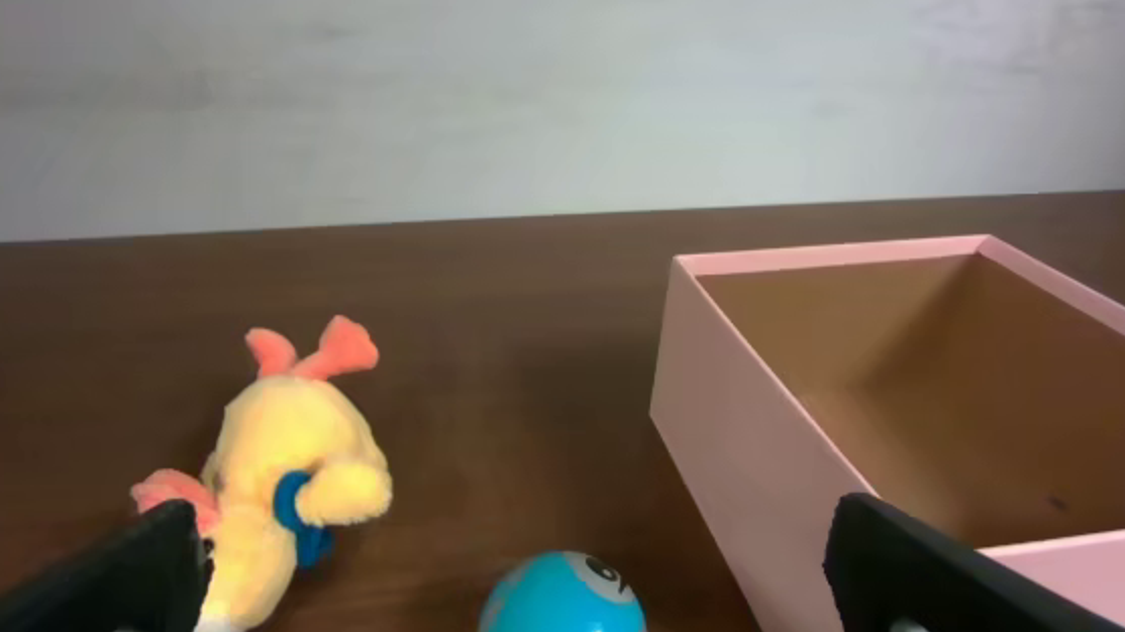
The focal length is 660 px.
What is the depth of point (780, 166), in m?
0.662
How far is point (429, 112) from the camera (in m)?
0.581
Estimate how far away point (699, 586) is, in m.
0.283
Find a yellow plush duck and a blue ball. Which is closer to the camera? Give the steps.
Yellow plush duck: pixel (293, 471), depth ≈ 26.7 cm
Blue ball: pixel (564, 612), depth ≈ 20.7 cm
Depths: 20.7 < 26.7
Answer: blue ball
